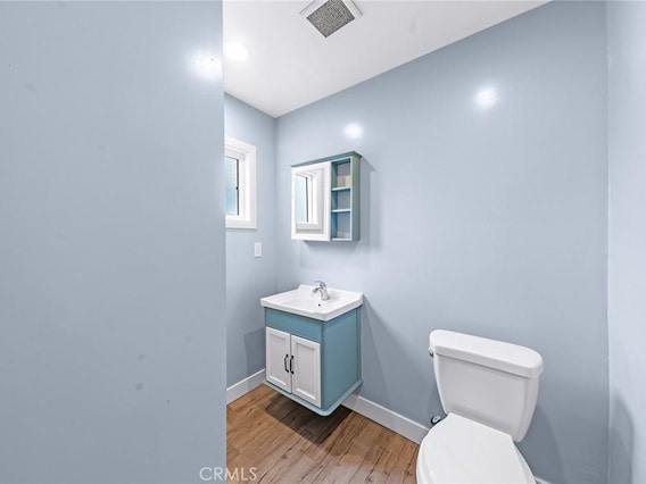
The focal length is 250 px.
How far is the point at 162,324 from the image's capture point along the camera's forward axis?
18.1 inches

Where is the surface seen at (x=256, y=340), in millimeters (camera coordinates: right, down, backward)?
(-590, 854, -2182)

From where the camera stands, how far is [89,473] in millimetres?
373

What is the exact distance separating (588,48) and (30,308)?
2055 millimetres

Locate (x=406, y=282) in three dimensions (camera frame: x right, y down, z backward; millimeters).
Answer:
(535, 262, -1693)

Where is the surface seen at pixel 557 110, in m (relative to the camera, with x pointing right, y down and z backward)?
(1.11, -0.63, -1.28)

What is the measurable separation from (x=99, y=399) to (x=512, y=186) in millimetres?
1744

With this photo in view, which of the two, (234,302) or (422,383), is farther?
(234,302)

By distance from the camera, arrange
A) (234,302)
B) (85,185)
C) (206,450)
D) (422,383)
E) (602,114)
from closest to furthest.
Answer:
(85,185) < (206,450) < (602,114) < (422,383) < (234,302)

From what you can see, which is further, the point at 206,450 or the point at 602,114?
the point at 602,114

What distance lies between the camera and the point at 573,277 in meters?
1.26

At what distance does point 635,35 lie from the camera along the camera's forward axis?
94cm

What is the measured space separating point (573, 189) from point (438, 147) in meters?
0.66

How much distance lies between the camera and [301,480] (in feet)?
4.40

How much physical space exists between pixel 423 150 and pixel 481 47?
58 centimetres

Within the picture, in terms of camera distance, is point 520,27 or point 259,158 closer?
point 520,27

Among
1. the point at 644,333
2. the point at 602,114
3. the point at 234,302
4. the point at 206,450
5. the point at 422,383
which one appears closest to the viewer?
the point at 206,450

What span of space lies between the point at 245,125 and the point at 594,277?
7.67ft

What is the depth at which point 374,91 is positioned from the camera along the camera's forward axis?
5.90 feet

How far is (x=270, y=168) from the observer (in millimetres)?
2306

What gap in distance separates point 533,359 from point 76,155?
1665 mm

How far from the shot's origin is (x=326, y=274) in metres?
2.06

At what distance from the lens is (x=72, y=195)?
35 cm
